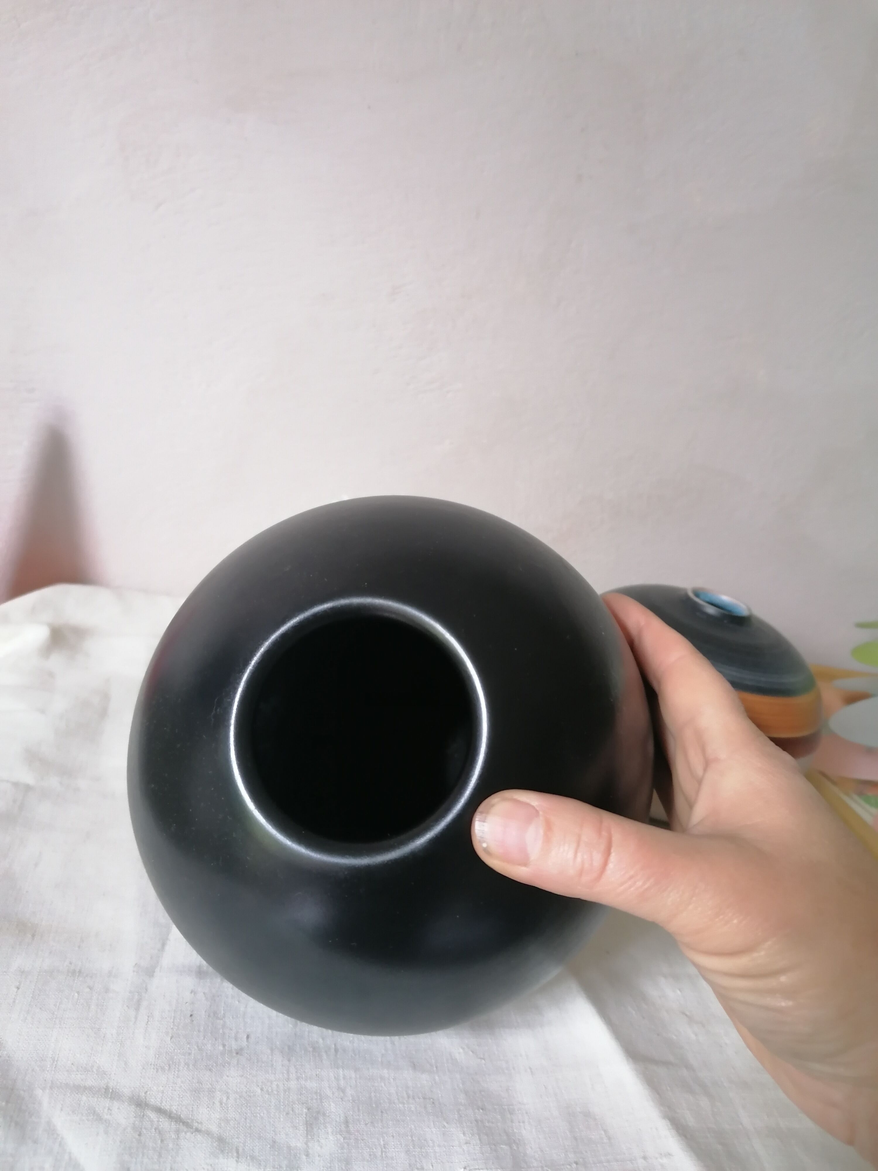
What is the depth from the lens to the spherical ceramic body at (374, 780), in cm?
27.6
